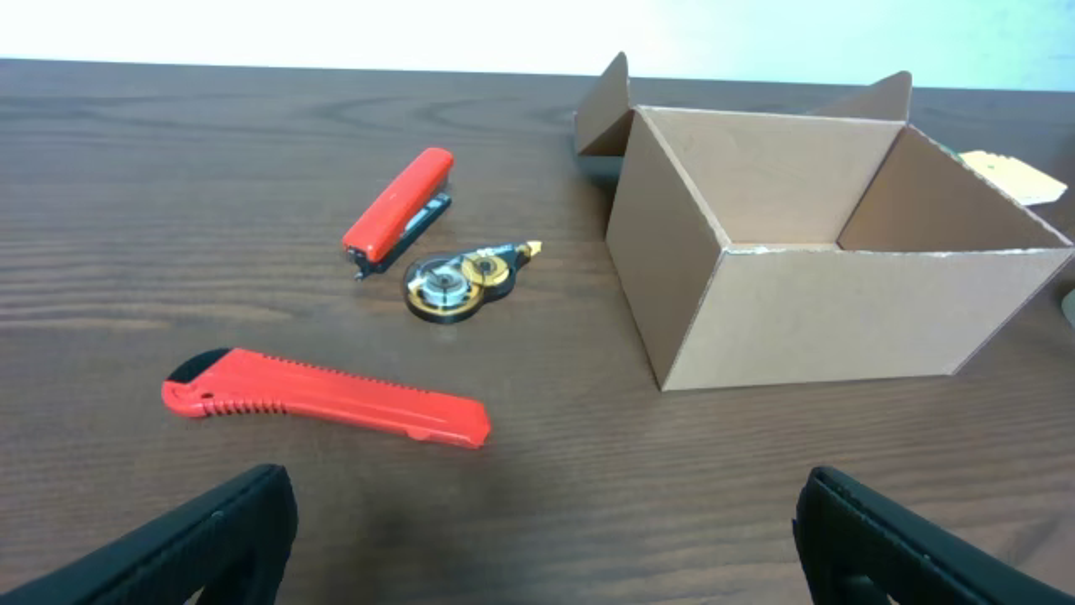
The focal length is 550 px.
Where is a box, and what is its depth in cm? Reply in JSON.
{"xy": [827, 259], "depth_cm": 23.8}
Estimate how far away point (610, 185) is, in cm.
44.2
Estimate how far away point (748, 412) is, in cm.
29.1
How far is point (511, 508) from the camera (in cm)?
23.7
